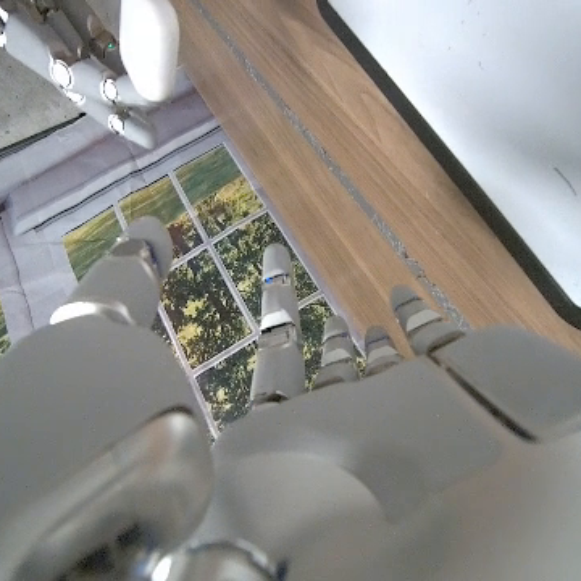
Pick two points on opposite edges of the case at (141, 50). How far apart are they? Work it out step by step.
Physical size ≈ 3.2 cm
Endpoints: (120, 50), (178, 50)
Apparent size = 178 − 120 = 58 px
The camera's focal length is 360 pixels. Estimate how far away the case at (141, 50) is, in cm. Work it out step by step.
Depth = focal length × physical size / apparent size = 360 × 3.2 / 58 = 19.9 cm
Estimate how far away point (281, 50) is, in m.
0.366
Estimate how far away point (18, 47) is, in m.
0.211
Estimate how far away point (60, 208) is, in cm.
74.6
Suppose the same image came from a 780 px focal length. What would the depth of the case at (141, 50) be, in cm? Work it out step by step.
Depth = focal length × physical size / apparent size = 780 × 3.2 / 58 = 43.0 cm
